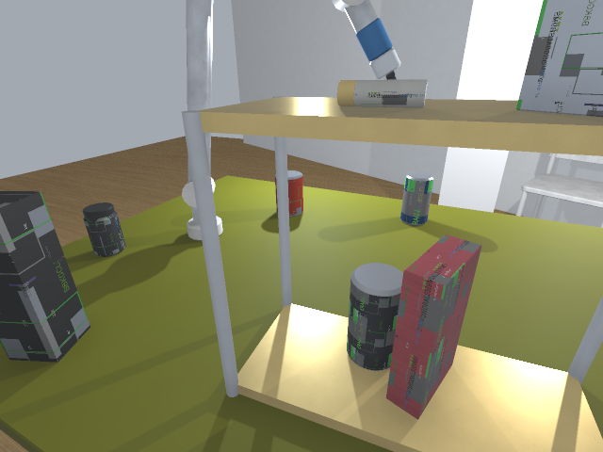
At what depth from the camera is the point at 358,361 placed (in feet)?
1.353

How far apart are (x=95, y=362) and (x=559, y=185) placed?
231.5 cm

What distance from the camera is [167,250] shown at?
2.397 feet

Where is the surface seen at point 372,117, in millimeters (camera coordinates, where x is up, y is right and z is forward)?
(73, 47, 220)

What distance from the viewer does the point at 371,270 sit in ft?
1.304

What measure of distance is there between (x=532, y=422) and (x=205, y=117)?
445 mm

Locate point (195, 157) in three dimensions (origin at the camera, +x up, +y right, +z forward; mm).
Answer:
(57, -88, 275)

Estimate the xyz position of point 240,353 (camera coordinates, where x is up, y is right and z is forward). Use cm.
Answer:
(-17.9, -8.5, 46.2)

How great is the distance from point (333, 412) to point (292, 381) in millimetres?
61

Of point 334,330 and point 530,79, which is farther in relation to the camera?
point 334,330

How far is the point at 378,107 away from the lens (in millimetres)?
274

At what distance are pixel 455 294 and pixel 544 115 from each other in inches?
6.73

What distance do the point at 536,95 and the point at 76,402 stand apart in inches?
21.87

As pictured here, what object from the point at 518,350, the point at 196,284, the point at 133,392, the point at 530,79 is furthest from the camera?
the point at 196,284

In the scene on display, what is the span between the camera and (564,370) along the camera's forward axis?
0.429m

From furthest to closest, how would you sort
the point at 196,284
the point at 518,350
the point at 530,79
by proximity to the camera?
the point at 196,284 > the point at 518,350 > the point at 530,79

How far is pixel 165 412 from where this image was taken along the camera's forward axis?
15.08 inches

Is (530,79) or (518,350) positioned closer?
(530,79)

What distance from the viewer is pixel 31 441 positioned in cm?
35.6

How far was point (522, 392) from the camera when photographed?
1.257ft

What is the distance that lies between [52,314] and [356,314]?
400 millimetres

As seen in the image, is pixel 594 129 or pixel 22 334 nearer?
pixel 594 129

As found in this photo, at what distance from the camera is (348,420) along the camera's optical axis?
0.355 m
